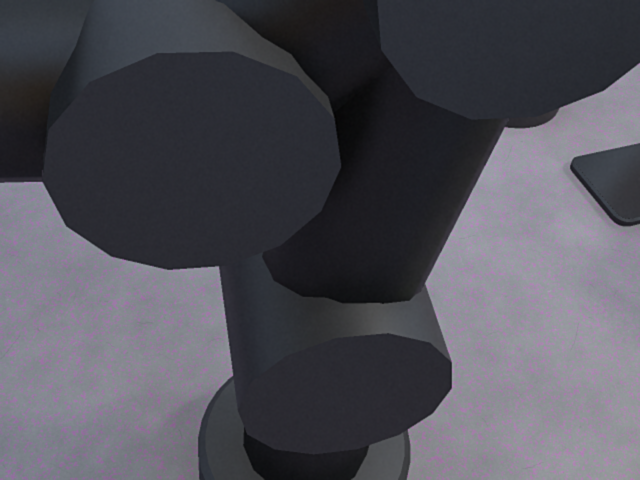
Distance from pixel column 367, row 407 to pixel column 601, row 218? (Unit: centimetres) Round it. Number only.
36
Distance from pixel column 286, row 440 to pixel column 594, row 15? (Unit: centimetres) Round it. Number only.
21
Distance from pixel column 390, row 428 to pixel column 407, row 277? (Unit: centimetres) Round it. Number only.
8
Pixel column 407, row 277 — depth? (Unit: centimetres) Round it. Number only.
31
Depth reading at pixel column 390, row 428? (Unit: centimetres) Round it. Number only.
36
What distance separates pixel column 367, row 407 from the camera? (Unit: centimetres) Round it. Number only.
34
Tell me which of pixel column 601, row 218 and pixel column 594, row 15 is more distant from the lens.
pixel column 601, row 218
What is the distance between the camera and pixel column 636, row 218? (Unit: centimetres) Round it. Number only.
63
